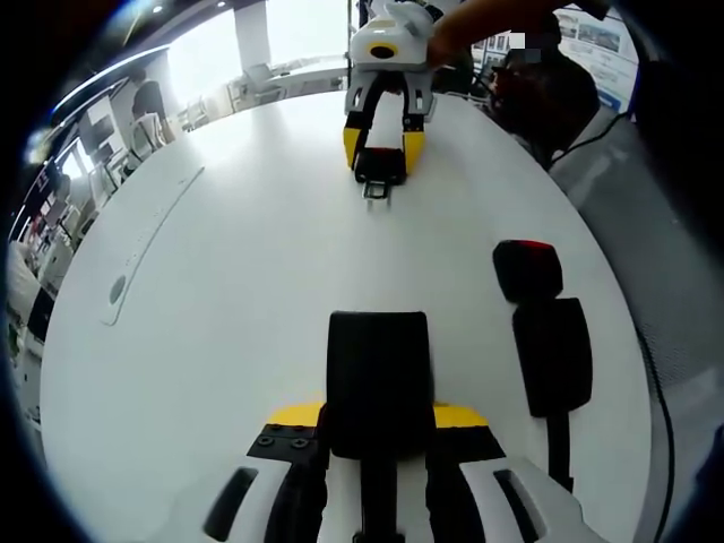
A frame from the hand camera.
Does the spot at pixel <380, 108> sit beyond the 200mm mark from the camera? Yes.
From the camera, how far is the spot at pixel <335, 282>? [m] Looks like 0.172m.
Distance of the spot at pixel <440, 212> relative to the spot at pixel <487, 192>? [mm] It comes to 76mm.
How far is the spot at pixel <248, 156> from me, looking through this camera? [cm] 30.1cm, roughly.
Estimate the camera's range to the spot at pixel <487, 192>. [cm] That's 23.2cm.
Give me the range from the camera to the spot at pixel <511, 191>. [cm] Close to 23.7cm.
